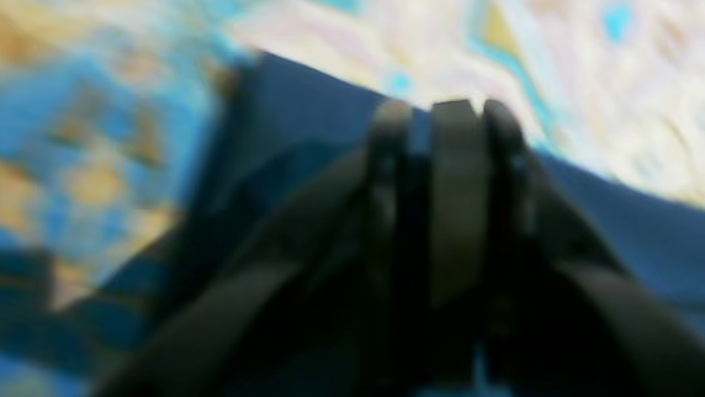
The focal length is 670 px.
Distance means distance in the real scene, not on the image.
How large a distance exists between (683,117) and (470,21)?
0.076m

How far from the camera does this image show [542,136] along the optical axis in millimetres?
183

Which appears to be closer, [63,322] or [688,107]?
[63,322]

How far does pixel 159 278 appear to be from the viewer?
157 millimetres

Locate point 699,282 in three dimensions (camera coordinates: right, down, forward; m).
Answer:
(0.100, 0.024, 0.181)

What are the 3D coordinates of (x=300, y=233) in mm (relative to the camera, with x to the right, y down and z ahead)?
(-7, 5, 92)

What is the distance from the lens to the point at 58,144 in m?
0.154

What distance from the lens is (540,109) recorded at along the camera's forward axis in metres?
0.183

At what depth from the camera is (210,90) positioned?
162 mm

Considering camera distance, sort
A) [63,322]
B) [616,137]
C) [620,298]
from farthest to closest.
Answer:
[616,137], [63,322], [620,298]

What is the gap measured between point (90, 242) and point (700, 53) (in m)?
0.181

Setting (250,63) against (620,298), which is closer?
(620,298)

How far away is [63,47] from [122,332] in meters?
0.064

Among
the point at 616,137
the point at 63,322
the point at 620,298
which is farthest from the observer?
the point at 616,137

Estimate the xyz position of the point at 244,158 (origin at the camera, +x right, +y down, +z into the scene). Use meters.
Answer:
(-0.024, -0.009, 0.160)

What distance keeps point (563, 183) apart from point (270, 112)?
0.272 feet

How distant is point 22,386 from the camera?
149mm

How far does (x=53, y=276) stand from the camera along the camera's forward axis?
15.2cm

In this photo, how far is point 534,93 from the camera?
0.600 feet

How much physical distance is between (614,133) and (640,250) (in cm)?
3.5

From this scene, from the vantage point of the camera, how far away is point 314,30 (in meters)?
0.169

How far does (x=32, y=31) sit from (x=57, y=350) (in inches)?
2.70
